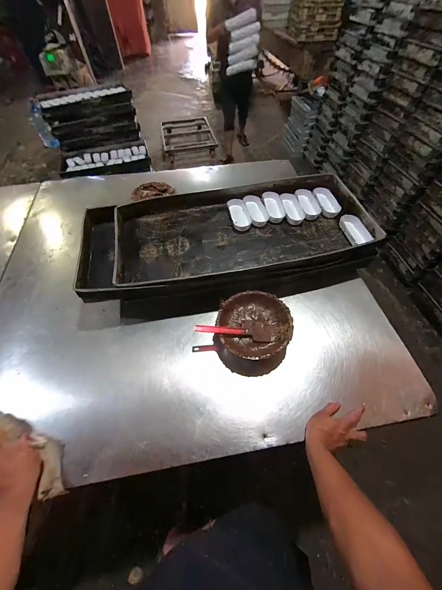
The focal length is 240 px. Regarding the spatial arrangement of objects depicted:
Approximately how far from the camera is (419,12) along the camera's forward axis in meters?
1.50

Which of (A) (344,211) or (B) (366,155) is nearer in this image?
(A) (344,211)

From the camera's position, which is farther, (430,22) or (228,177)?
(430,22)

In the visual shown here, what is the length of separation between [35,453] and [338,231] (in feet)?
3.37

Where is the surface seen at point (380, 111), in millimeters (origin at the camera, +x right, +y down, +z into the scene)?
(1271, -1455, 1885)

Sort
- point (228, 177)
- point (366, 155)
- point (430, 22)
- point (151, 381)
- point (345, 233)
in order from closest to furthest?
point (151, 381) < point (345, 233) < point (228, 177) < point (430, 22) < point (366, 155)

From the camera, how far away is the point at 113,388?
0.62m

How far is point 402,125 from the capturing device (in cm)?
172.4

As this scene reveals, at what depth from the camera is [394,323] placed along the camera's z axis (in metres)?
1.89

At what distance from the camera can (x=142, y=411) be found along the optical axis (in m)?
0.59

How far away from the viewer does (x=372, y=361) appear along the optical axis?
648 mm

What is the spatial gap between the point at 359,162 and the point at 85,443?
2702mm

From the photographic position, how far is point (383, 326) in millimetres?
721

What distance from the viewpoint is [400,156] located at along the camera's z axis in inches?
68.60

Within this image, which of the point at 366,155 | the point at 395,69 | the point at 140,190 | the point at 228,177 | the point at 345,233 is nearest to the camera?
the point at 345,233

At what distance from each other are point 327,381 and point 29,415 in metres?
0.76

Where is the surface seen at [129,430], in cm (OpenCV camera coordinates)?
(-21.8, 32.4, 56.8)

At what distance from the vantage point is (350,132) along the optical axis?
2173 mm

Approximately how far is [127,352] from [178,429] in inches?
9.88

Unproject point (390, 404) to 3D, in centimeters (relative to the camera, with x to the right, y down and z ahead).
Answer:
(42.4, 27.5, 59.5)

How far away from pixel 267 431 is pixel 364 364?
0.32m

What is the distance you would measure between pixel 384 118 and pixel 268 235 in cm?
193.9

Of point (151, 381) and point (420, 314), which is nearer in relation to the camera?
point (151, 381)
